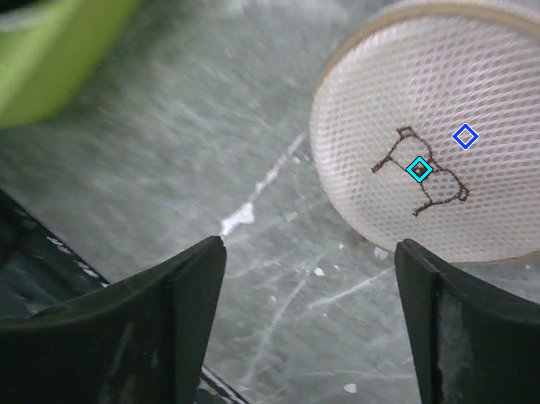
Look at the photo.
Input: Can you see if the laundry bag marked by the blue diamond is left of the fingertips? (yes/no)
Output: No
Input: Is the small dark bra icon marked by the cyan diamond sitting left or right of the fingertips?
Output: right
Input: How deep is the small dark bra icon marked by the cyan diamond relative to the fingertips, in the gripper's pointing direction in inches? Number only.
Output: 2.6
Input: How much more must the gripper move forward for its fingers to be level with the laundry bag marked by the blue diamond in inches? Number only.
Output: 2.6
